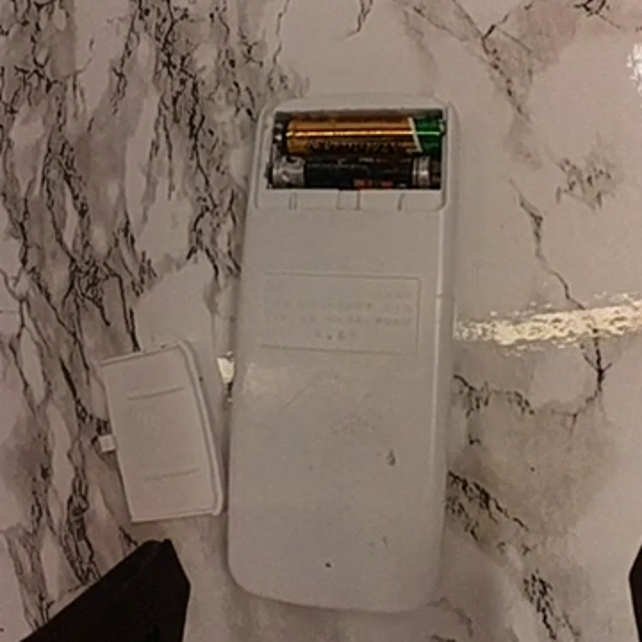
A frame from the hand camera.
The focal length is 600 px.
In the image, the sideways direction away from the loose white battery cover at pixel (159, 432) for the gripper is right.
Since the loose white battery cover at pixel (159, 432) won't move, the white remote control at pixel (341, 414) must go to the left in the image to meet it.
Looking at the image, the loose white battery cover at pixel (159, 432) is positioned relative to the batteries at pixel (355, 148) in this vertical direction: down.
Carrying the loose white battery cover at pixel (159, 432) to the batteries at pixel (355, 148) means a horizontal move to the right in the frame.
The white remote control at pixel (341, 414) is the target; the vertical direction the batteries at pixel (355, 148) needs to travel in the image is down.
